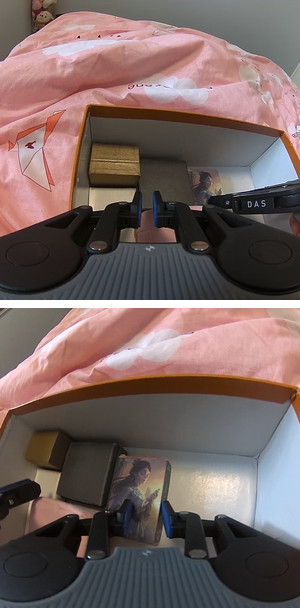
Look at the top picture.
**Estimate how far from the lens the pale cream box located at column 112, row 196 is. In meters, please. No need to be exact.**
0.20 m or so.

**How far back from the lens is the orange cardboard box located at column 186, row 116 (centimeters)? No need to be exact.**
It's roughly 19 cm from the lens.

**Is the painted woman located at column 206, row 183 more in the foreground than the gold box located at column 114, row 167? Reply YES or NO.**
NO

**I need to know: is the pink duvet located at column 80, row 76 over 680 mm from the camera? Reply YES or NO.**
NO

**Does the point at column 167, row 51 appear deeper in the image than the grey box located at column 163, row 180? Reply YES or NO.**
YES

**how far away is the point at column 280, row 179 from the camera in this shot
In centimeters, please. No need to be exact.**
Approximately 23 cm.

